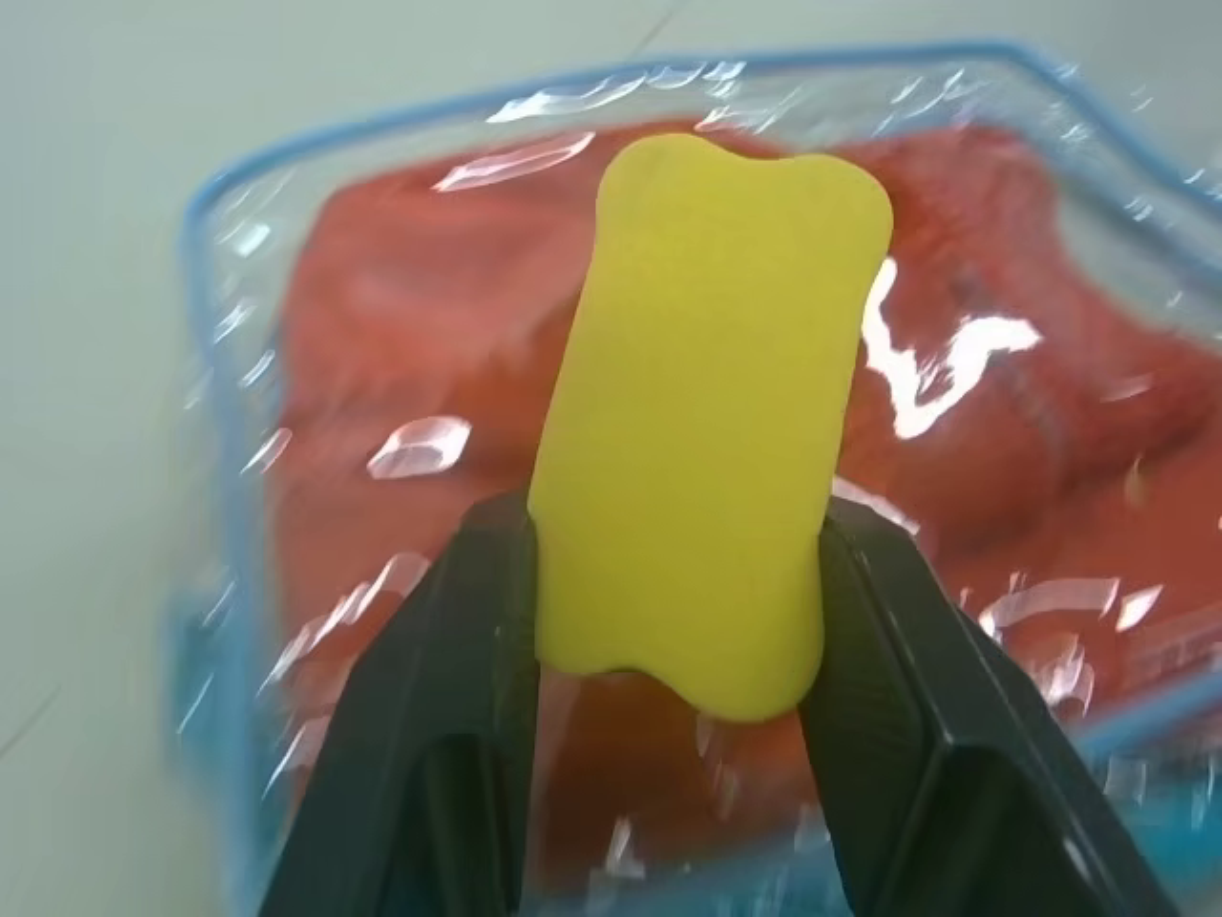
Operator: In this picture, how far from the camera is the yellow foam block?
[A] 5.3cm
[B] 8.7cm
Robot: [B] 8.7cm
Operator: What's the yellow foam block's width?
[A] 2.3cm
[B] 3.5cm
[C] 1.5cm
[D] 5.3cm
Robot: [B] 3.5cm
